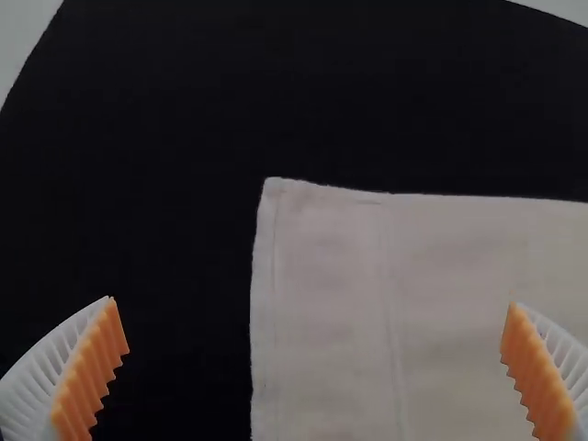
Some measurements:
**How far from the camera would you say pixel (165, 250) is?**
12.5 in

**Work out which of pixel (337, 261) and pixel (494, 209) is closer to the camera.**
Pixel (337, 261)

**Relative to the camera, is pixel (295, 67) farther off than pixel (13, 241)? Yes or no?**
Yes

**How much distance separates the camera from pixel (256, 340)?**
11.4 in

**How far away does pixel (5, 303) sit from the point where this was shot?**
10.6 in

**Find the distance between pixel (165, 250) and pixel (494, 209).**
10.1 in

